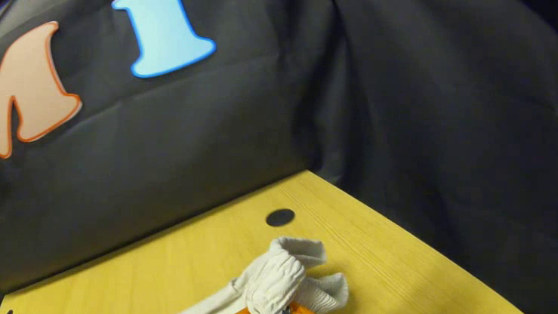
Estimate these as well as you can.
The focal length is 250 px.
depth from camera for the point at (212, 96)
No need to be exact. 396 millimeters.
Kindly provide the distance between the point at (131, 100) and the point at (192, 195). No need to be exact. 230 millimeters.
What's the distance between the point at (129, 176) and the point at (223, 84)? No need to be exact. 240 millimeters.
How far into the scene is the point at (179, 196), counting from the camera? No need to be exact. 418 millimeters.
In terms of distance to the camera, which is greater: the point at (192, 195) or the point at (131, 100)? The point at (192, 195).
